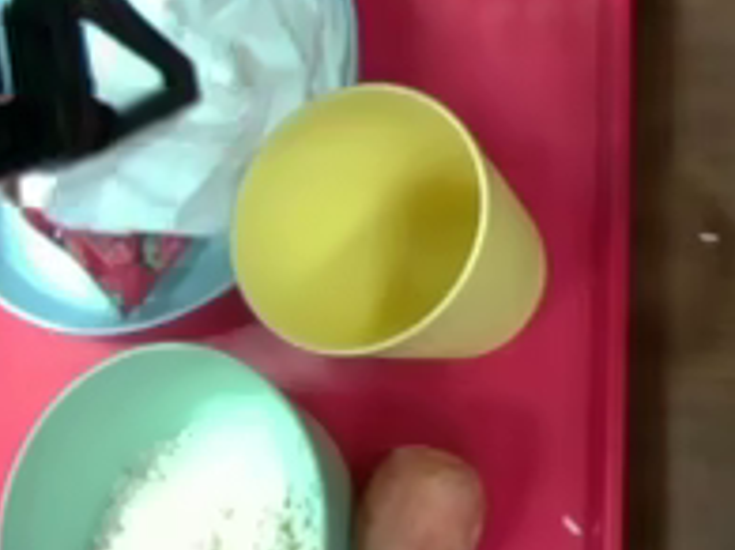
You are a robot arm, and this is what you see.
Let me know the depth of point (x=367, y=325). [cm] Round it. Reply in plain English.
About 38 centimeters from the camera.
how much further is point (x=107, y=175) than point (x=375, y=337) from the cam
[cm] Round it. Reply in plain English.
Depth difference is 6 centimeters.
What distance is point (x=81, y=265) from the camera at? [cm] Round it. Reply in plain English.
The depth is 48 centimeters.
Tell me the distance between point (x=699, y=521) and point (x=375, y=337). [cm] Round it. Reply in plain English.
Around 11 centimeters.
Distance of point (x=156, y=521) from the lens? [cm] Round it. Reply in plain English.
The camera is 43 centimeters from point (x=156, y=521).
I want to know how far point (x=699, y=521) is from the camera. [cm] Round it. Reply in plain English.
It's roughly 36 centimeters from the lens.
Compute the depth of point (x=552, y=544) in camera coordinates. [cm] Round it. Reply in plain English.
About 38 centimeters from the camera.
